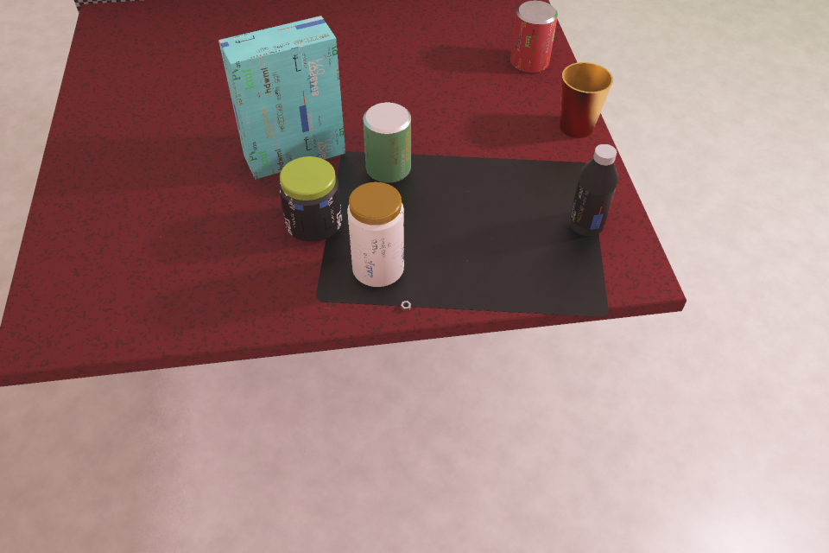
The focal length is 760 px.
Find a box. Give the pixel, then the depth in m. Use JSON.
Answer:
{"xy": [285, 93], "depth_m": 1.133}

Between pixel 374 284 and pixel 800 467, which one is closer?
pixel 374 284

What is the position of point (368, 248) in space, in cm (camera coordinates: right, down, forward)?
(-6.2, -3.8, 102.2)

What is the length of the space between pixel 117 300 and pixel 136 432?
2.883 feet

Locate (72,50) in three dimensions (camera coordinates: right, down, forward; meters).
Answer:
(-0.657, -0.433, 1.452)

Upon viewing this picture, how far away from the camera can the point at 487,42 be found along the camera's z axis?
1.48m

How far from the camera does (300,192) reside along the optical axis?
106.7cm

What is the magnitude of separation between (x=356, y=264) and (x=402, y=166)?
220 millimetres

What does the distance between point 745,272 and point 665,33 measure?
3.941 ft

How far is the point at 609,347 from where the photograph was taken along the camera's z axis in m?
2.01

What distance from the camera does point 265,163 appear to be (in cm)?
121.5

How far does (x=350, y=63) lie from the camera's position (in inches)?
56.41

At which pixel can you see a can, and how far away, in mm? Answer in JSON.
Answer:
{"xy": [533, 36], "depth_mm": 1353}

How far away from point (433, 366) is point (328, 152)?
33.80 inches

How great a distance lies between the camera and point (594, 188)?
108.4 centimetres

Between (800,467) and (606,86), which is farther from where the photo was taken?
(800,467)

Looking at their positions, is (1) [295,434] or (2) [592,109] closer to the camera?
(2) [592,109]

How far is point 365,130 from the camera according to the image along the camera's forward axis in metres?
1.16

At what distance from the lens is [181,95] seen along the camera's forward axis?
1368 mm
